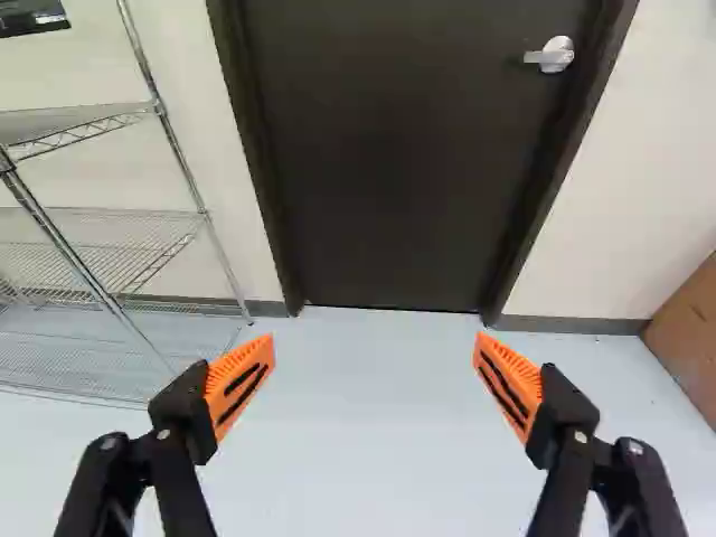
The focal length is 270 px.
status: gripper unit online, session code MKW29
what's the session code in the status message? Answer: the session code is MKW29.
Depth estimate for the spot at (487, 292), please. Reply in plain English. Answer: It's 1.314m away.
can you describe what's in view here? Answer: a closed dark door with a silver handle is set in a pale wall, above a light floor. there's a metal wire shelf on the left and part of a brown, box-like object on the right. two orange gripper fingers with black mounts reach in from the bottom.
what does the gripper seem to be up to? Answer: facing a closed door, maybe to open it
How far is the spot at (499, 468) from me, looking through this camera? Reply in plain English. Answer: Approximately 0.864m.
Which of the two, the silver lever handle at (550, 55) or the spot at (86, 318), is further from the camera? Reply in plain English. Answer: The spot at (86, 318), I'd say.
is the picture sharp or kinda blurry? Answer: it's a little soft and blurry, but the main things are still easy to make out.
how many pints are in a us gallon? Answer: 8 pints
